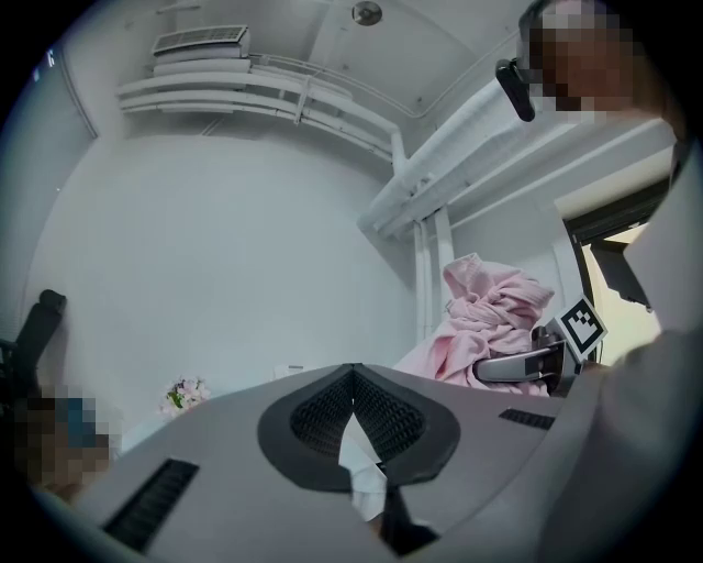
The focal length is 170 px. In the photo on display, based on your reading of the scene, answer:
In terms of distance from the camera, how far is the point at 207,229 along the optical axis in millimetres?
828

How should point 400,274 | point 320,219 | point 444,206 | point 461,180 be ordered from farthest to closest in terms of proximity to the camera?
point 400,274 → point 320,219 → point 444,206 → point 461,180

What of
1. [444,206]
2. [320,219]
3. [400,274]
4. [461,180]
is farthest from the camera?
[400,274]

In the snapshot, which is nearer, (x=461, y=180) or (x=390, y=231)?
(x=461, y=180)

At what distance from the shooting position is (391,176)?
1.765m

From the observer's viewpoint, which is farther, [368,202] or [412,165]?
[368,202]

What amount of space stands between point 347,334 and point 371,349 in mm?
227

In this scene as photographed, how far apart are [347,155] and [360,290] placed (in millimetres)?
1462

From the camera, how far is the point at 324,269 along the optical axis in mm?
1137

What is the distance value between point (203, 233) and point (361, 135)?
58.79 inches

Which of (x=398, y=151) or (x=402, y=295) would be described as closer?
(x=398, y=151)

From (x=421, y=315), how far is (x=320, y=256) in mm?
791

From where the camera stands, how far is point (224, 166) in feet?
3.075

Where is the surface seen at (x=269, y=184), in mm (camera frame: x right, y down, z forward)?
(-624, -749, 1077)

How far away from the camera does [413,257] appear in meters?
1.590

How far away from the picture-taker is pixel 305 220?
1154 mm

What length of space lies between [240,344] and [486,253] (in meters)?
1.660

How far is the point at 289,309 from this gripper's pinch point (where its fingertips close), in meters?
0.953

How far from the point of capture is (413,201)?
103.7cm

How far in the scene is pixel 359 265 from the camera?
1.279 metres

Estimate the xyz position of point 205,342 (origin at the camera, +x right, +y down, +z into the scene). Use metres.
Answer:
(-0.808, 0.332, 0.714)

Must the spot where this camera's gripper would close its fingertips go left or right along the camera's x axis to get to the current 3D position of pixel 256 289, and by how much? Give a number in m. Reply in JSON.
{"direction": "left", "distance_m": 0.575}

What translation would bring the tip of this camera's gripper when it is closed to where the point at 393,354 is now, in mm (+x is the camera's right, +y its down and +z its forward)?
(326, 522, 1130)

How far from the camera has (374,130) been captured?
1.196m

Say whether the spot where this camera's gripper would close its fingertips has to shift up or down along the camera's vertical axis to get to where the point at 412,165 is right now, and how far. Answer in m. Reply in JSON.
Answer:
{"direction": "up", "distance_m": 0.710}

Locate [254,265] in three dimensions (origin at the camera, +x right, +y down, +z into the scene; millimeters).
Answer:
(-597, -105, 928)

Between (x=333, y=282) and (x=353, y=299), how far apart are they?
192mm
